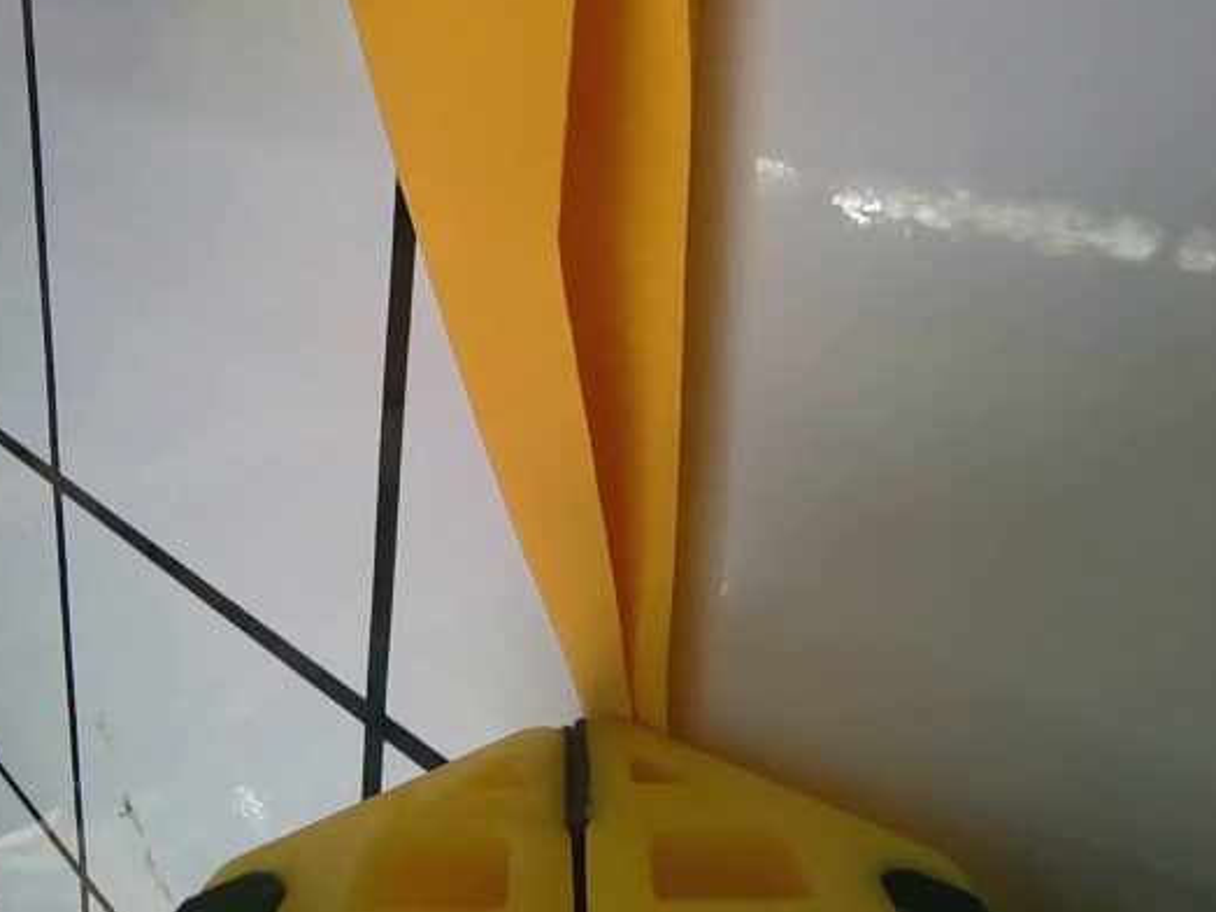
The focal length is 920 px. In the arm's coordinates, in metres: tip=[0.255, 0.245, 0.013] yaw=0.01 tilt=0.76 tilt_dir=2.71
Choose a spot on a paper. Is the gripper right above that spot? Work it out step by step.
Paper: at (512, 150)
Going straight down, the gripper lands at: (606, 760)
Error right in the image ~ -0.004 m
Error up in the image ~ 0.061 m
Image right, in the arm's axes = (cos(yaw), sin(yaw)) = (cos(0.01), sin(0.01)) = (1.000, 0.010)
Image up, in the arm's axes = (-sin(yaw), cos(yaw)) = (-0.010, 1.000)
Move = error right * image right + error up * image up = -0.004 * (1.000, 0.010) + 0.061 * (-0.010, 1.000) = (-0.005, 0.061) m
Goal = tip + move = (0.255, 0.245) + (-0.005, 0.061) = (0.250, 0.306) m
Distance to move = sqrt((-0.005)**2 + 0.061**2) = 0.061 m
Lined up (within 0.02 m)? 0.061 >= 0.02, so no
